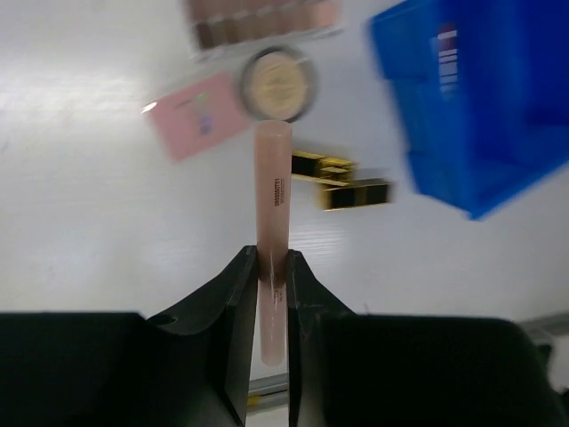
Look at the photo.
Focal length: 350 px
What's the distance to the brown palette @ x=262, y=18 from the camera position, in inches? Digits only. 11.2
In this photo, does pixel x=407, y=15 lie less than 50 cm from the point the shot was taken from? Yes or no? yes
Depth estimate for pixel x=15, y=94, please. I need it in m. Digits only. 0.253
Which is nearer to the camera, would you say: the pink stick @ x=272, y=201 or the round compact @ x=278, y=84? pink stick
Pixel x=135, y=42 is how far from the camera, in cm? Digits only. 26.6
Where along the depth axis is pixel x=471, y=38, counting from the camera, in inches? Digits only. 13.1
